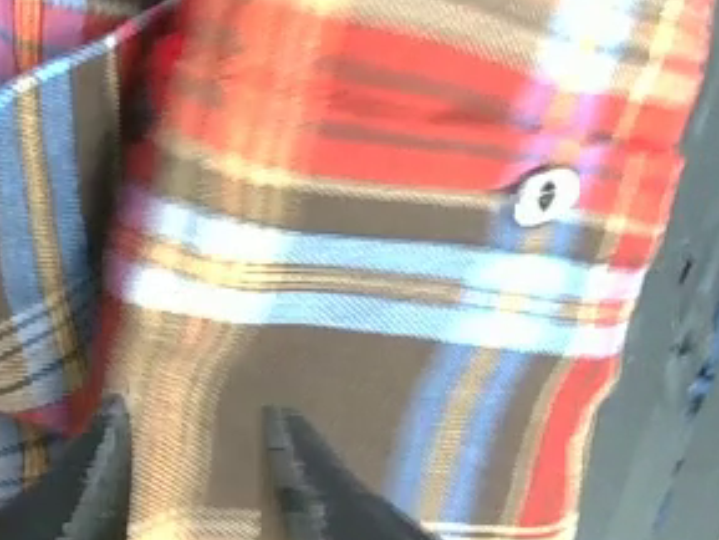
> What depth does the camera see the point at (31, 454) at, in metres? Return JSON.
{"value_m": 0.195}
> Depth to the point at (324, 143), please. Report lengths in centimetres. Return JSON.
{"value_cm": 17.0}
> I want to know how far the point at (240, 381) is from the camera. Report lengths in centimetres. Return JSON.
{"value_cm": 18.0}
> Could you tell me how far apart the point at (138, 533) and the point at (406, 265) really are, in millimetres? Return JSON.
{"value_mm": 72}
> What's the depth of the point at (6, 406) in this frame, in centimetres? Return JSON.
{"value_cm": 17.6}
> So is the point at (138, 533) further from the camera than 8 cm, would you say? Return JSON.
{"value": true}
